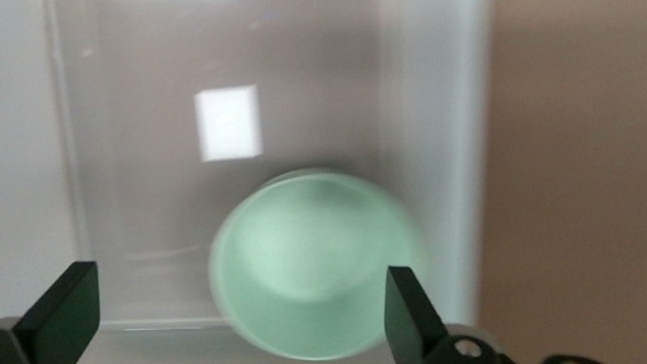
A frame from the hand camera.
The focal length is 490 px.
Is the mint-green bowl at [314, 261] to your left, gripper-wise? No.
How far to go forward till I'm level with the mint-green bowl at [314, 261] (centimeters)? 16.3 cm.
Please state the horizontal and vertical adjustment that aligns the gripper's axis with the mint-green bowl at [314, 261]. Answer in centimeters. 3.8 cm to the right, 5.6 cm down.
